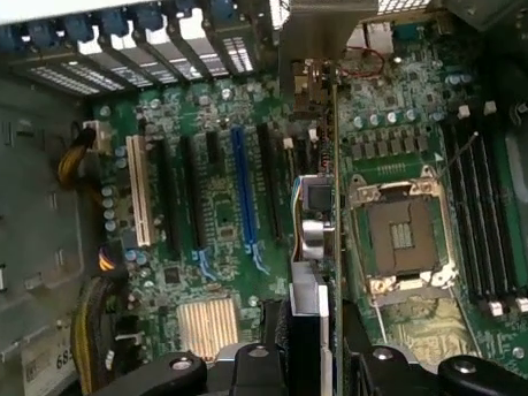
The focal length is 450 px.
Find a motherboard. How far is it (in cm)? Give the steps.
Position in the image: (201, 160)
Endpoints: (100, 260), (512, 193)
Size in pixels = sqrt((512 - 100)^2 + (260 - 193)^2) = 417 px
True size: about 31.6 cm
Depth = focal length * true size / size in pixels = 450 * 31.6 / 417 = 34.1 cm
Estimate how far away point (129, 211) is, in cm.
36.3
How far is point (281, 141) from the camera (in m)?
0.362
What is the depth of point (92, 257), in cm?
34.7
